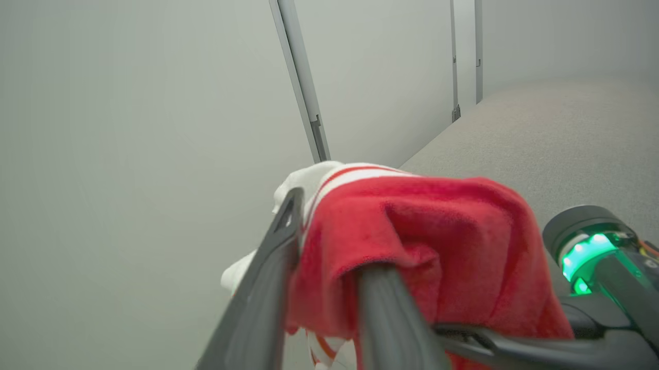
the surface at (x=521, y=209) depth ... 0.08m.
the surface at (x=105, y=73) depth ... 0.39m.
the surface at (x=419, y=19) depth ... 1.08m.
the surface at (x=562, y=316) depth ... 0.09m.
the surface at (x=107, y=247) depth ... 0.42m.
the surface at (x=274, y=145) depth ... 0.64m.
